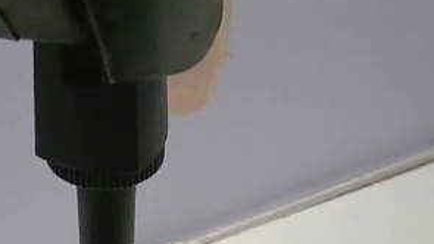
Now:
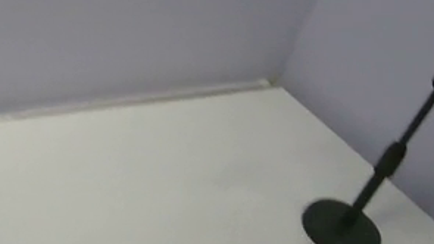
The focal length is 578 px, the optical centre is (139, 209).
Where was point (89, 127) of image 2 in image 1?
[300, 236]
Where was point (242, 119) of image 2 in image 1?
out of view
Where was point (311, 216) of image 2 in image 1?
out of view
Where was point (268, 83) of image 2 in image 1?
out of view
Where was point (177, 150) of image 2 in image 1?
out of view
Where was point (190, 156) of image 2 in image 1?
out of view
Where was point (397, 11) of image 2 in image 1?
out of view
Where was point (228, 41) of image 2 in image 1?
out of view
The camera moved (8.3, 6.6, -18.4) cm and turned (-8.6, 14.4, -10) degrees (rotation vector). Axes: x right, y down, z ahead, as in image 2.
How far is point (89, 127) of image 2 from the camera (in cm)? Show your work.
Same point in image 1: (300, 236)
Lens distortion: small
With the camera's turn undone = (300, 236) rotated by (8.6, -14.4, 10) degrees = (152, 164)
Disparity in x = 152 − 89 = 63 px
Pixels from centre = 152 − 139 = 13 px
Depth = (focal length × move right − pixels from centre × move ahead) ÷ disparity = (578 × 8.3 − 13 × (-18.4)) ÷ 63 = (4797.4 − (-239.2)) ÷ 63 = 5036.6 ÷ 63 = 79.9 cm
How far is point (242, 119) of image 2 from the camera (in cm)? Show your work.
Same point in image 1: out of view, so can't triangulate
Depth by eye ≈ 92.4 cm
